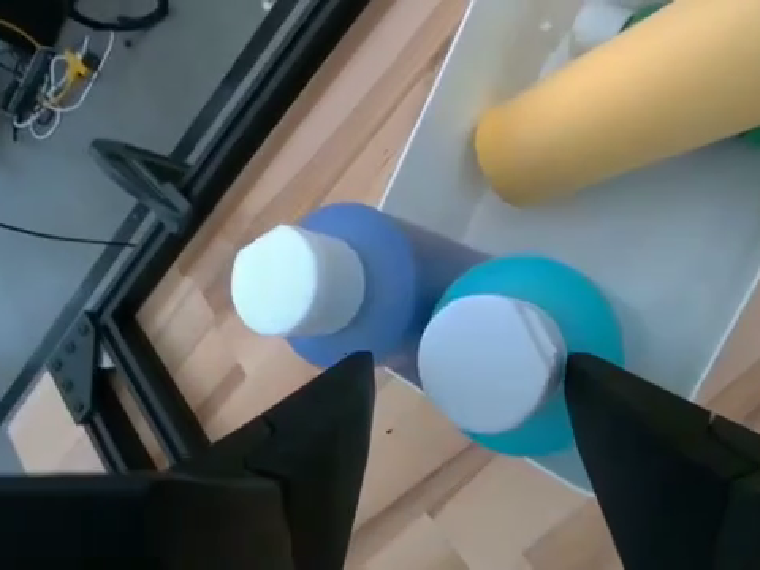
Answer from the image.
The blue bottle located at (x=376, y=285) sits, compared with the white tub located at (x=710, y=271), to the left in the photo.
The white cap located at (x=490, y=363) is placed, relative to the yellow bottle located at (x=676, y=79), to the left in this shot.
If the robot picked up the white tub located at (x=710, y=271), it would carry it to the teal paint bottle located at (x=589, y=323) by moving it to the left in the frame.
